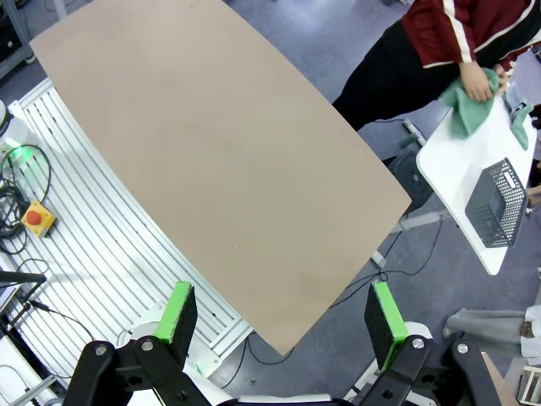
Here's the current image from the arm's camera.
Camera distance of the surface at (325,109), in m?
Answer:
0.864 m or so.
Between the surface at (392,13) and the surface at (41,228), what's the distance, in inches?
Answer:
They're about 131.0 in apart.
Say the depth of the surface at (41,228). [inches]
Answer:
Maybe 25.6 in.
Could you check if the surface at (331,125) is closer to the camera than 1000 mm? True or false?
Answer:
True.
